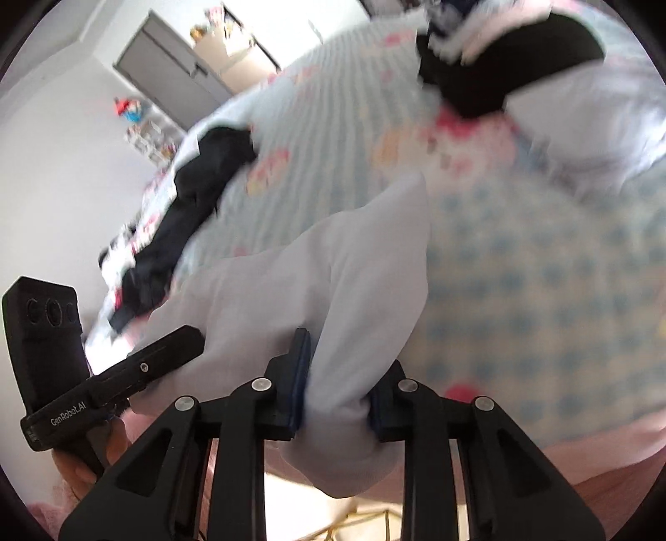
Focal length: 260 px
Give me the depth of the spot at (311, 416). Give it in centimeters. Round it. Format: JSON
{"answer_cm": 8}

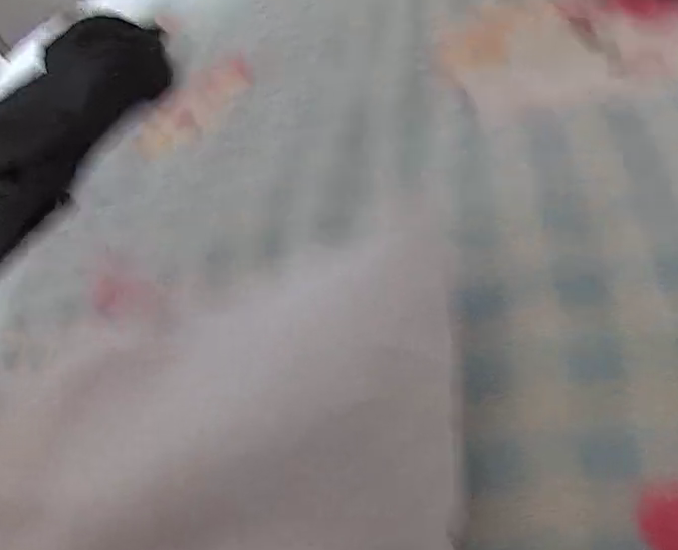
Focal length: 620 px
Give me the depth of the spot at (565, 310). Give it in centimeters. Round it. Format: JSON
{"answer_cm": 17}

